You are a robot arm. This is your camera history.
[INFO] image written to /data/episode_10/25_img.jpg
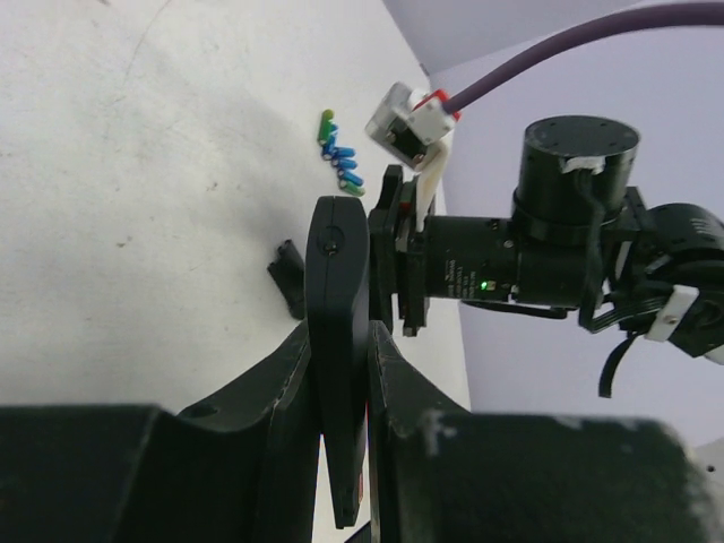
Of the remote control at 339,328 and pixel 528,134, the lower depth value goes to the remote control at 339,328.
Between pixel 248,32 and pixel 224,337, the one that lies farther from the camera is pixel 248,32.
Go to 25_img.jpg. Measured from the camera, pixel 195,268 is 262 mm away.
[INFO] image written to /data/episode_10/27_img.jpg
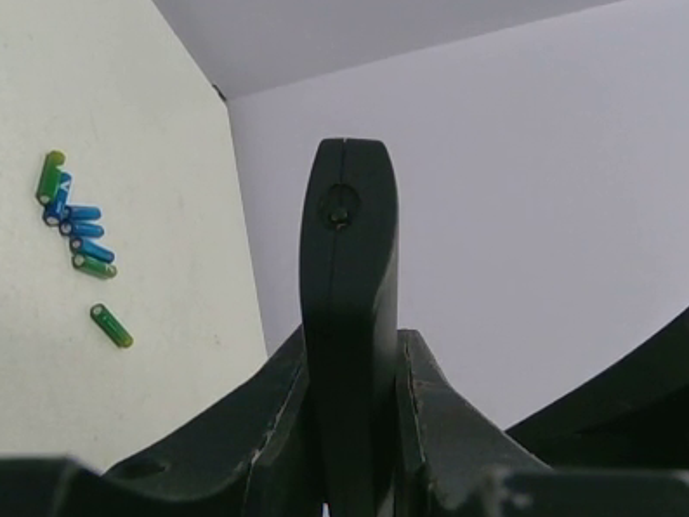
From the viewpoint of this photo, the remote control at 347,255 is 90 mm away.
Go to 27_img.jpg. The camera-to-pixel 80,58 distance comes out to 554 mm.
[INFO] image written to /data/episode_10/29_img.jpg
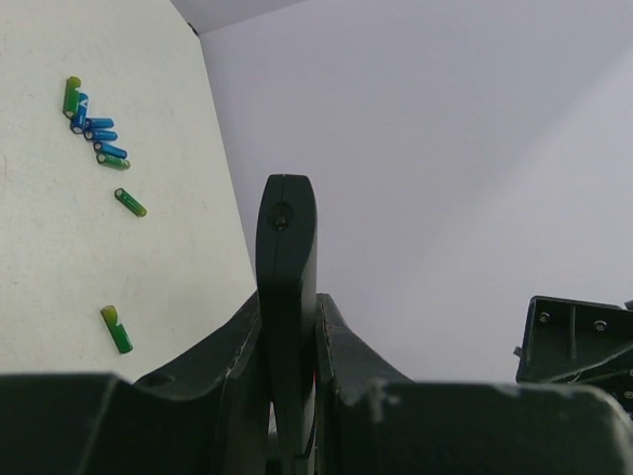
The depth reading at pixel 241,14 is 882 mm.
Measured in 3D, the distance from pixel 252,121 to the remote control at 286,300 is 844 mm.
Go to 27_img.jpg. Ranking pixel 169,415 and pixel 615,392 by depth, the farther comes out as pixel 169,415.
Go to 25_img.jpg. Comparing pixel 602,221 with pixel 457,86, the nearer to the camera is pixel 602,221.
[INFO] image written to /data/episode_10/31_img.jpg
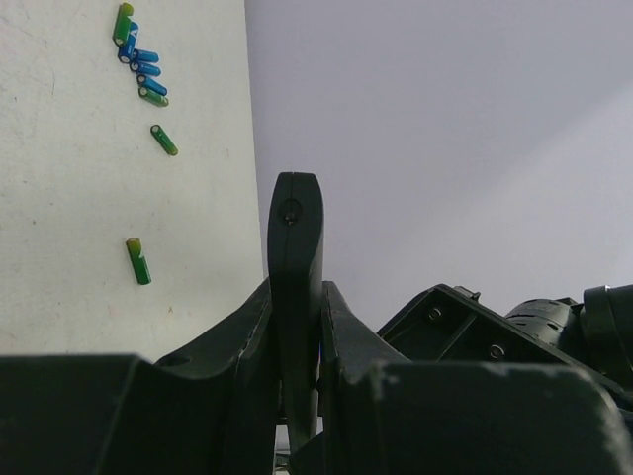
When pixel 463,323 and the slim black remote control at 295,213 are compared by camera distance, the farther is pixel 463,323.
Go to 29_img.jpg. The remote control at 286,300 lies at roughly 91 mm from the camera.
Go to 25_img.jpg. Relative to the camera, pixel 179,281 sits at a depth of 250 mm.
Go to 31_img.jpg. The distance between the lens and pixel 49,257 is 249 mm.
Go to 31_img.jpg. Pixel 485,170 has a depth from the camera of 796 mm.
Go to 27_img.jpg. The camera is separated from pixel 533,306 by 868 mm.
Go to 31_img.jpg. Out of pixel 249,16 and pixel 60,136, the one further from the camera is pixel 249,16.
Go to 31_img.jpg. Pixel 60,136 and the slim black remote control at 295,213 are 250 mm apart.
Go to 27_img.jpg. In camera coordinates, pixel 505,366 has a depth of 854 mm.
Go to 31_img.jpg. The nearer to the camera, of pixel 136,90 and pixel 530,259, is pixel 136,90.
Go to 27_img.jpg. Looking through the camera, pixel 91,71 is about 570 mm away.
